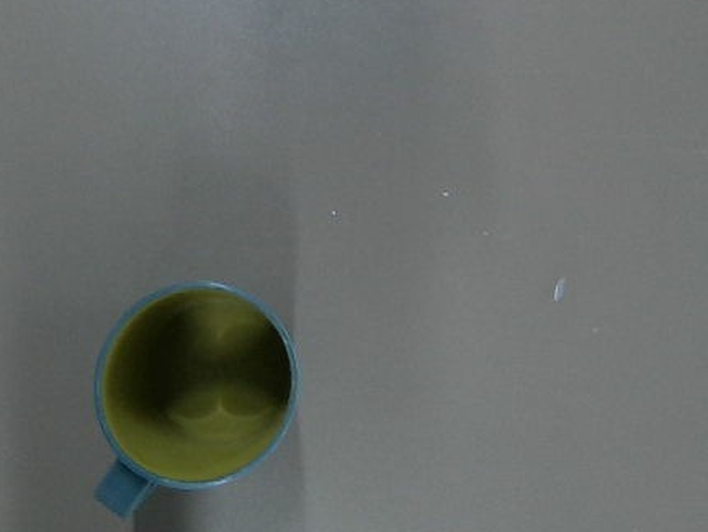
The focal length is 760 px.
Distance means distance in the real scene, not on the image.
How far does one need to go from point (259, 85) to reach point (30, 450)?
22.2 centimetres

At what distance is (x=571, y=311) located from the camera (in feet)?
1.31

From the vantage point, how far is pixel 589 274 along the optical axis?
0.40 m

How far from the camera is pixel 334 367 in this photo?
38.9 cm

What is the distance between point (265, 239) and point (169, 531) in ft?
0.51

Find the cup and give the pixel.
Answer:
(198,387)

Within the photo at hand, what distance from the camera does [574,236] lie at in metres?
0.40

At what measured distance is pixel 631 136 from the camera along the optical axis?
0.41 meters

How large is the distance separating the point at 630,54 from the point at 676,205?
0.08m

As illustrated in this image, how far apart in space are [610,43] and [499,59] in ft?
0.20

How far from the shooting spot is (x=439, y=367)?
39.3cm

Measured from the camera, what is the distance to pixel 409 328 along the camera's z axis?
1.289 feet

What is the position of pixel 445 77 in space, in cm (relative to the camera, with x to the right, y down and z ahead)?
(4.8, -10.0, 40.4)

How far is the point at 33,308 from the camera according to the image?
0.38 meters

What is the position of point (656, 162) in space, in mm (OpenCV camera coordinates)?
(157, -54, 408)
